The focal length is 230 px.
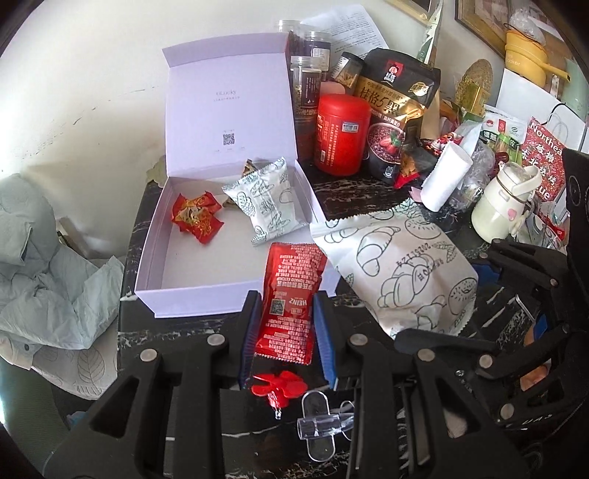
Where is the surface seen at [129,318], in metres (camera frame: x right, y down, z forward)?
(-0.205, 0.107, 0.226)

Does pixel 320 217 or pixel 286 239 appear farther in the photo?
pixel 286 239

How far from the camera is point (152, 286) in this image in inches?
9.11

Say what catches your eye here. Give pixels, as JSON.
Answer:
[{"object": "open box", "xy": [221, 280]}]

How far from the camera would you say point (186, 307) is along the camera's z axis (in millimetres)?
224

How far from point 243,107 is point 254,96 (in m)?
0.030

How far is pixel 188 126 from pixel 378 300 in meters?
0.379

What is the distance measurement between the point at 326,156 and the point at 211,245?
0.269 meters

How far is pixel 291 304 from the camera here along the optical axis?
0.123 metres

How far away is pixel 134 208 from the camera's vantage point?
1.915ft

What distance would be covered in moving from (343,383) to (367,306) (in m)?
0.052

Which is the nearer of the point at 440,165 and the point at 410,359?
the point at 410,359

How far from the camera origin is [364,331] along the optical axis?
0.233 m

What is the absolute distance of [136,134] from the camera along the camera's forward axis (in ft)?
1.438

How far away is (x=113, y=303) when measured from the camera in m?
0.472

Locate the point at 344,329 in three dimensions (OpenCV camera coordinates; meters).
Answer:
(0.024, 0.039, 0.086)

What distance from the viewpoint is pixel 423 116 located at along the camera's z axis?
0.385 m

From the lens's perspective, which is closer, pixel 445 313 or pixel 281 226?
pixel 445 313
